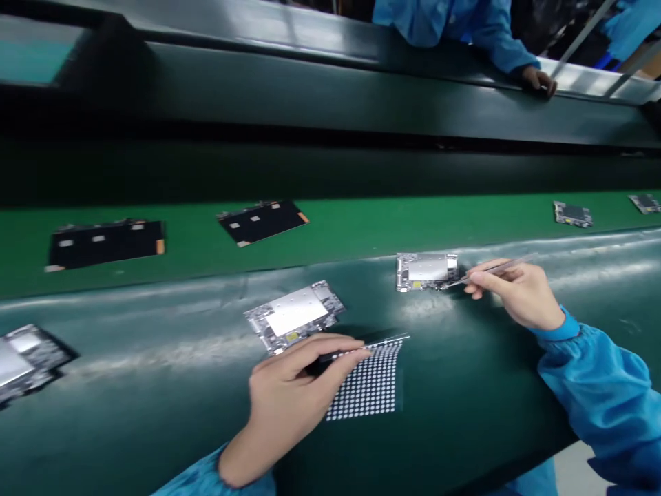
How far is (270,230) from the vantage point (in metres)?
0.359

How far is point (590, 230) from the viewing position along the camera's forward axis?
28.1 centimetres

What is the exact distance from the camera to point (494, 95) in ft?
1.619

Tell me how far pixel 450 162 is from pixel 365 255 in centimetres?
34.8

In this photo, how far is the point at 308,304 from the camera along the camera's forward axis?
0.992 feet

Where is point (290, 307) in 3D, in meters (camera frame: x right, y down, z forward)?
(-0.042, 0.095, 0.305)

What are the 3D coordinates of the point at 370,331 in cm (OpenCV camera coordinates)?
(4.8, 13.8, 28.0)

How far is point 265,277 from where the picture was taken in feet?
1.065

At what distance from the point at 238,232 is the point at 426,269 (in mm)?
260

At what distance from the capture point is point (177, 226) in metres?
0.387

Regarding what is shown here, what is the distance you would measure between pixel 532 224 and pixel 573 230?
0.320 ft

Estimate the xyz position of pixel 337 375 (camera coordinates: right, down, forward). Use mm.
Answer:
(7, 156, 216)

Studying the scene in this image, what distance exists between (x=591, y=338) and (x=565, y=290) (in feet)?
0.504

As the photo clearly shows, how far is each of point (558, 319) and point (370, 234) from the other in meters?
0.278

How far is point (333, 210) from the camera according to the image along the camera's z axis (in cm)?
37.0

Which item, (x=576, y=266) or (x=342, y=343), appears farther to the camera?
(x=576, y=266)

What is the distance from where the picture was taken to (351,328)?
283mm

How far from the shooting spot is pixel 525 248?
0.916 ft

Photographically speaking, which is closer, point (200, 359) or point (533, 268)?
point (533, 268)

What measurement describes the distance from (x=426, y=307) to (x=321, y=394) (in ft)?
0.520
